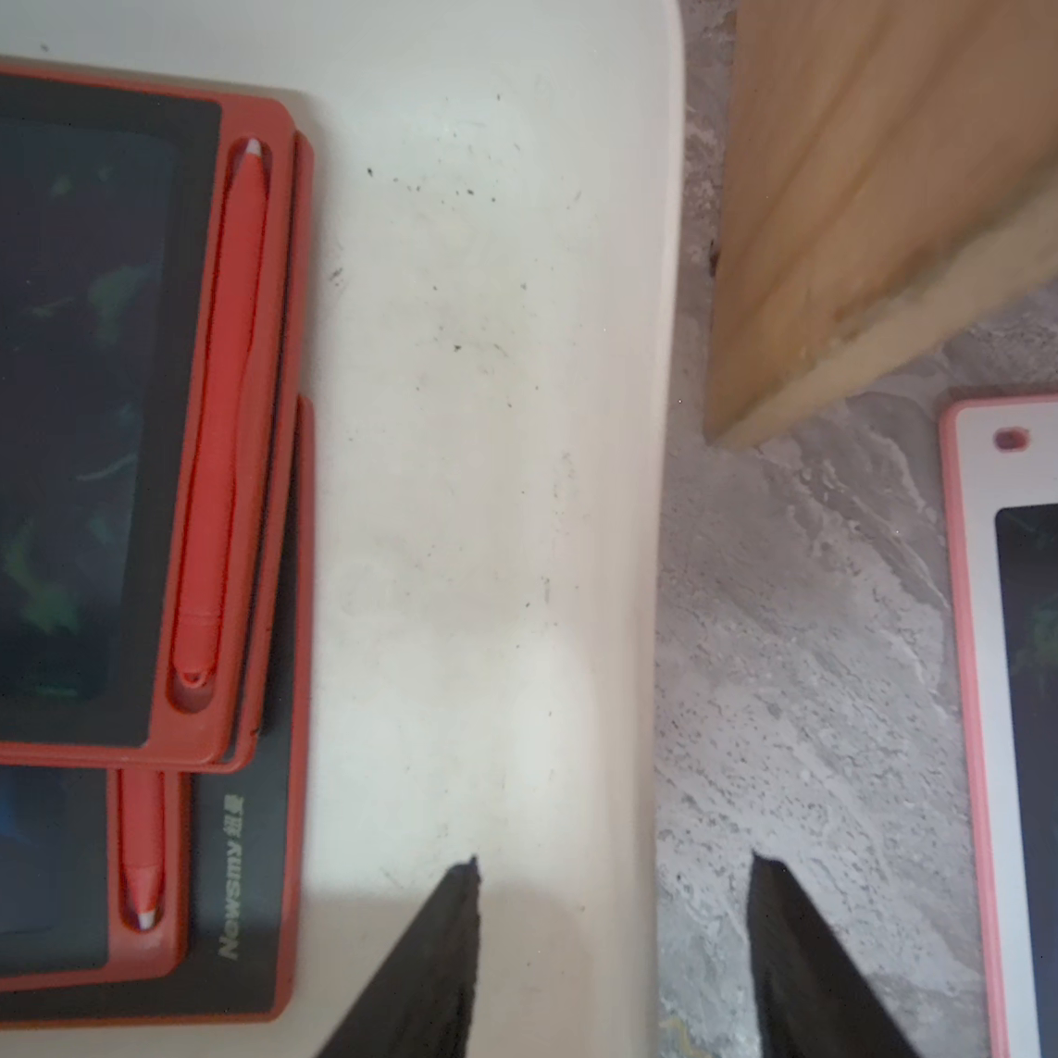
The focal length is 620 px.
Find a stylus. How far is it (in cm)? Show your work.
Position in the image: (248, 194)
Edges: (190, 688), (252, 138)
Size in the image = sqrt((252 - 190)^2 + (688 - 138)^2) = 553 px
Physical size: about 11.9 cm
Distance = focal length * physical size / size in the image = 620 * 11.9 / 553 = 13.3 cm
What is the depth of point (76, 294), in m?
0.141
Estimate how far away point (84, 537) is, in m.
0.138
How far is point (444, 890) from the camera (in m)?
0.087
